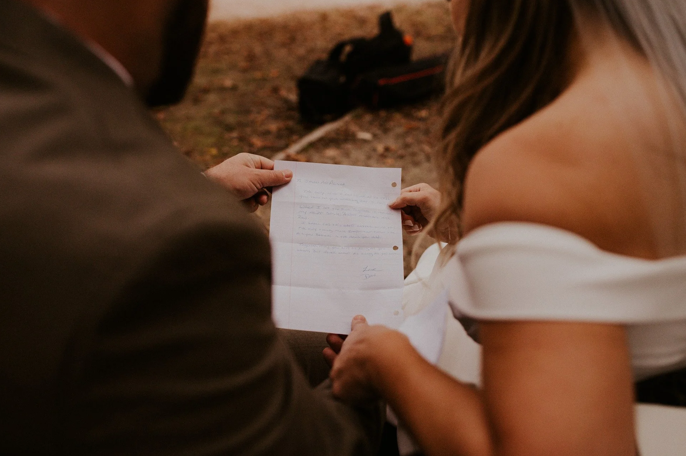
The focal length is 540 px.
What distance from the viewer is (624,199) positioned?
0.83 meters

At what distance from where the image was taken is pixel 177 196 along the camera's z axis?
65cm

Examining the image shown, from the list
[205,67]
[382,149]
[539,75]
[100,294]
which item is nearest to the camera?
[100,294]

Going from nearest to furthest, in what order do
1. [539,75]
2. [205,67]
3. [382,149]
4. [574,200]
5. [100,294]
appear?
[100,294]
[574,200]
[539,75]
[382,149]
[205,67]

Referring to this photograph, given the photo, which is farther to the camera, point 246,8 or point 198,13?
point 246,8

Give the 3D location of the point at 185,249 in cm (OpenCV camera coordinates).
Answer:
(-18, 3, 63)

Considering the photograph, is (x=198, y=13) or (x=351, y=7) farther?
(x=351, y=7)

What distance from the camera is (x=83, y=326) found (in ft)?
1.95

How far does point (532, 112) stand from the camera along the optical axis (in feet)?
3.41

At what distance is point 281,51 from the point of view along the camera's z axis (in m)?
4.76

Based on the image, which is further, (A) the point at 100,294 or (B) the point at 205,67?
(B) the point at 205,67

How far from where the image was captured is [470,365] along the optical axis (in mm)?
1237

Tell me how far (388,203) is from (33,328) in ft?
3.53

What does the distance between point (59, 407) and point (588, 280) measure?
73 cm

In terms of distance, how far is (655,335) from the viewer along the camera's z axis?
3.01 feet

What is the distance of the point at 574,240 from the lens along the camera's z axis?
82 centimetres

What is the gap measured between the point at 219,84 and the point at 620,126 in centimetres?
394

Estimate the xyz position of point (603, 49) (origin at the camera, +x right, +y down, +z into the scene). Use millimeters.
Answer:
(432, -296, 905)

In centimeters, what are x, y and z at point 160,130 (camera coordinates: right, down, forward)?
(-24, -13, 73)

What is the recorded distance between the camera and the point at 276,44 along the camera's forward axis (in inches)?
191

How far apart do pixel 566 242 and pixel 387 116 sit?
3.28 m

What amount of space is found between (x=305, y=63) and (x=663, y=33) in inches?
154

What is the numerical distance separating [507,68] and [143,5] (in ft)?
2.07
